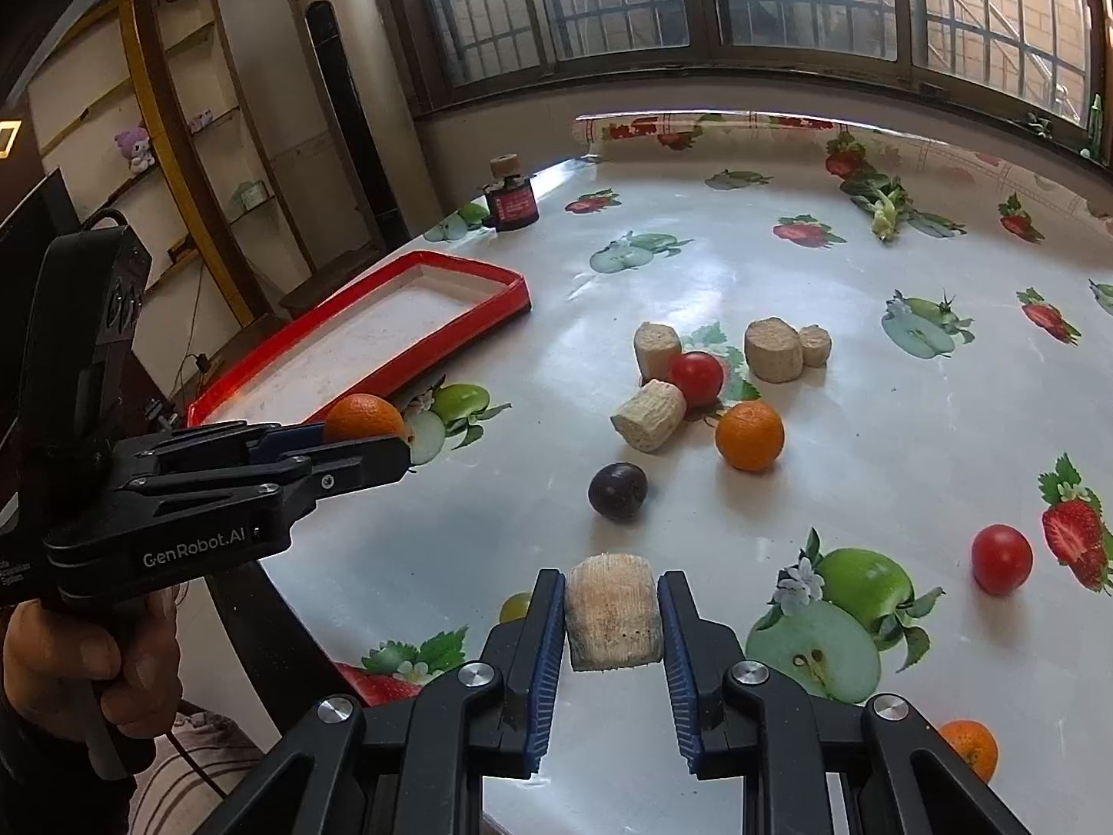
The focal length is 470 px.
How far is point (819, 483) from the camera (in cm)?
22.5
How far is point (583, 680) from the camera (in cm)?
18.1
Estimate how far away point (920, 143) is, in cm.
42.6
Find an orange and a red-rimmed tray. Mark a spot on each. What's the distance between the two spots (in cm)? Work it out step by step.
Orange: pixel (751, 427), depth ≈ 22.0 cm
Red-rimmed tray: pixel (423, 305), depth ≈ 40.7 cm
Offset in the image plane ≈ 27.7 cm
Depth offset = 40.7 - 22.0 = 18.7 cm
Straight-line distance = √(offset in the image plane² + depth offset²) = √(27.7² + 18.7²) = 33.4 cm
